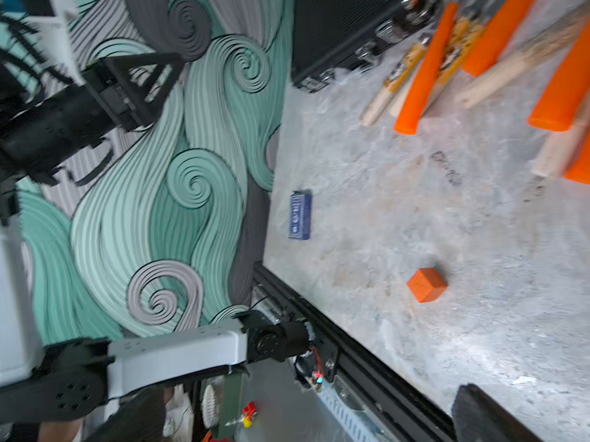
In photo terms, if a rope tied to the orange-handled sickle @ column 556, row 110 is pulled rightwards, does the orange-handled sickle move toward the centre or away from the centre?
away from the centre
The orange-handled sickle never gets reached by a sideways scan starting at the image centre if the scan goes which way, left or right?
left
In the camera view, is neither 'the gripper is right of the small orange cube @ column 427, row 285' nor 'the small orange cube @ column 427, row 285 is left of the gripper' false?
no
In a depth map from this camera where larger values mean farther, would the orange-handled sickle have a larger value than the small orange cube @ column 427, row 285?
no
